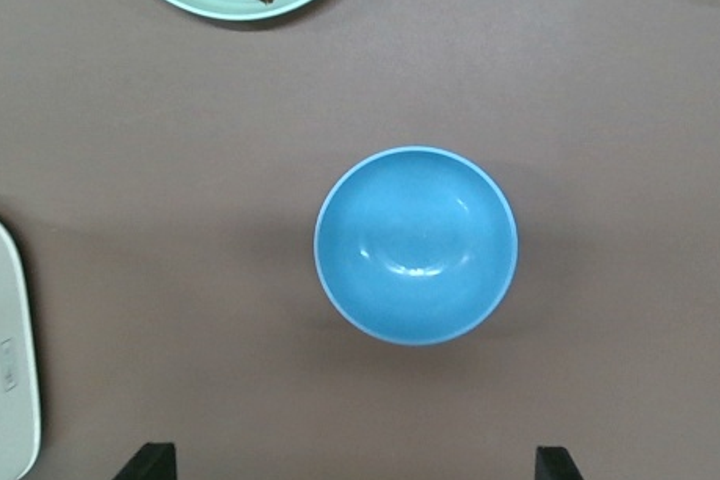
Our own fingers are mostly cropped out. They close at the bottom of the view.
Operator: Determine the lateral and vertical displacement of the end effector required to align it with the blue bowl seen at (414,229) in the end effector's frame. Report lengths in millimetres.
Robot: right: 23, up: 38
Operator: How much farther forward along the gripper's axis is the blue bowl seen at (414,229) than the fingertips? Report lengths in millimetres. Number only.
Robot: 281
